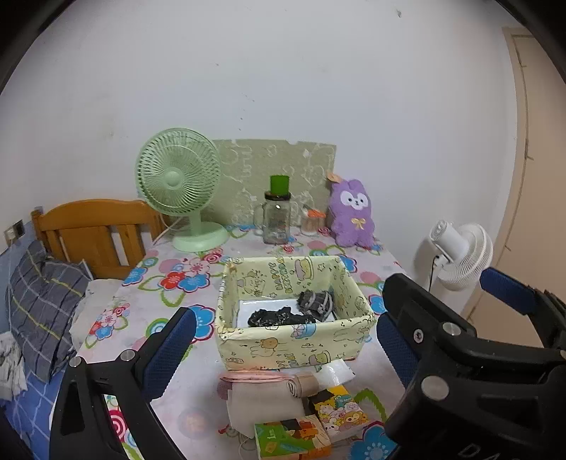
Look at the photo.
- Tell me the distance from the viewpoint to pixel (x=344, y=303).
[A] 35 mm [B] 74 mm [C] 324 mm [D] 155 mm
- C
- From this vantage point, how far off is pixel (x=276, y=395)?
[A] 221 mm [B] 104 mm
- A
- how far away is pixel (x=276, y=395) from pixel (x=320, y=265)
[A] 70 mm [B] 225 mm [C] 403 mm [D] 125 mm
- B
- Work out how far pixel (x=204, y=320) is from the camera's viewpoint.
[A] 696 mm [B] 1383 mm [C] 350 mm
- C
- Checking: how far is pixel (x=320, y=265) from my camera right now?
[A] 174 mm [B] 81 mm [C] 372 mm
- C
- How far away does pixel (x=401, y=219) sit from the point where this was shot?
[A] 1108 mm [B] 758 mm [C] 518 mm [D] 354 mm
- B
